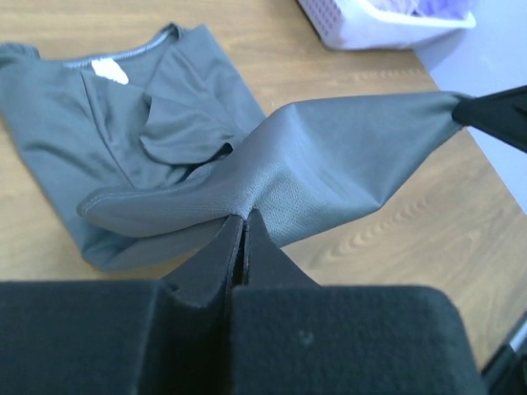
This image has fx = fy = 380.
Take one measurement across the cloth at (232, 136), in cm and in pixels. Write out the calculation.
Real span ≈ 31.9 cm
Edges: (23, 160), (449, 113)
Span in the image = sqrt((449 - 23)^2 + (160 - 113)^2) = 429 px
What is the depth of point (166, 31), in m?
0.42
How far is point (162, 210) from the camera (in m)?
0.20
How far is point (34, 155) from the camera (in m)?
0.29
